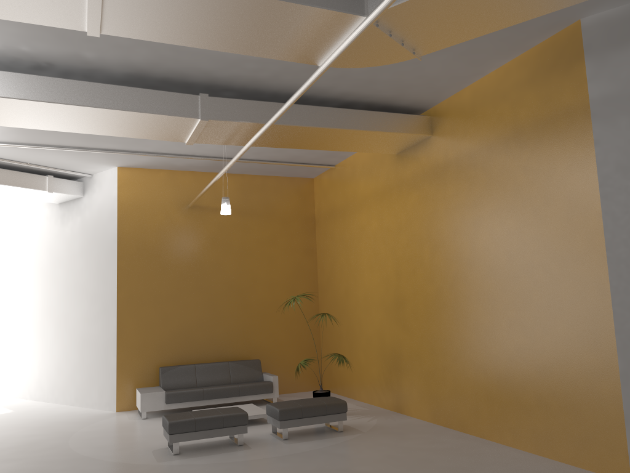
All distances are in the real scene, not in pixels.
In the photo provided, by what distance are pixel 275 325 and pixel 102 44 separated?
681 cm

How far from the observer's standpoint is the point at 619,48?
5307 mm

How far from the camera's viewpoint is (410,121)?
306 inches

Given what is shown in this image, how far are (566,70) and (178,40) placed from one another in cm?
394

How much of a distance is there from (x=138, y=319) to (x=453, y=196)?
618 centimetres

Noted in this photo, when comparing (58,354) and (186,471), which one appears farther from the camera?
(58,354)

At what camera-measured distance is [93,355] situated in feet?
33.9

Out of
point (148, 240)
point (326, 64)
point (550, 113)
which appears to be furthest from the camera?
point (148, 240)

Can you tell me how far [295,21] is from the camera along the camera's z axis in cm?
460

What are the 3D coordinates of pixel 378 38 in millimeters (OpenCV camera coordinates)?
(579, -1797, 4958)

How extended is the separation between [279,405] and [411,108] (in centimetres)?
457

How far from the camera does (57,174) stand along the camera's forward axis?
1071cm

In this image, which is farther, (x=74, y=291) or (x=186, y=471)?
(x=74, y=291)

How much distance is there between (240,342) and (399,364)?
3.56 meters

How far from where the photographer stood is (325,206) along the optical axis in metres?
11.3

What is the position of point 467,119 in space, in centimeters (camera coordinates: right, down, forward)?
(200, -153, 716)

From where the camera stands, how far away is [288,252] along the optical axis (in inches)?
451

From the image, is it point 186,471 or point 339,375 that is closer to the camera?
point 186,471

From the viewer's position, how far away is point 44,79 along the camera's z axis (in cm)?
593

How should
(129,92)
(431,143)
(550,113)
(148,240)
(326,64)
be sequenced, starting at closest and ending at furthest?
1. (326,64)
2. (550,113)
3. (129,92)
4. (431,143)
5. (148,240)

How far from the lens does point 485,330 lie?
679 cm

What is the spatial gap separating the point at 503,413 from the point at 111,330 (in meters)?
6.99

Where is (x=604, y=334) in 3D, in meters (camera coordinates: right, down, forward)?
(2.79, 0.94, 5.25)
